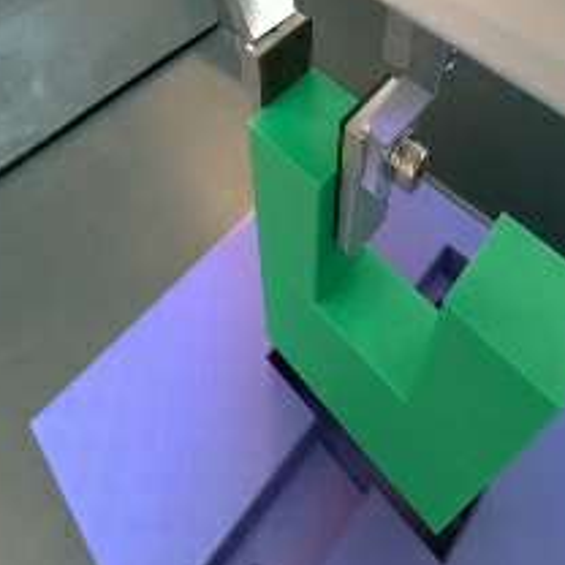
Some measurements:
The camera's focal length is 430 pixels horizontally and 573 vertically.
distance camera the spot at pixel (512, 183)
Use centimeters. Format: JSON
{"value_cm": 29.8}
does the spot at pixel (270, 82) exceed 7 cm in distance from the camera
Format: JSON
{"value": true}
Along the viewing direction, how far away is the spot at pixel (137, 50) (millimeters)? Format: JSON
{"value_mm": 427}
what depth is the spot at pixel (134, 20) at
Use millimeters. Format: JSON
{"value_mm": 427}
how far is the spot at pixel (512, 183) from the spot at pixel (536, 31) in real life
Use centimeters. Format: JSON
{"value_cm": 27.0}
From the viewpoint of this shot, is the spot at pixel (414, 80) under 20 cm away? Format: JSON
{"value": true}
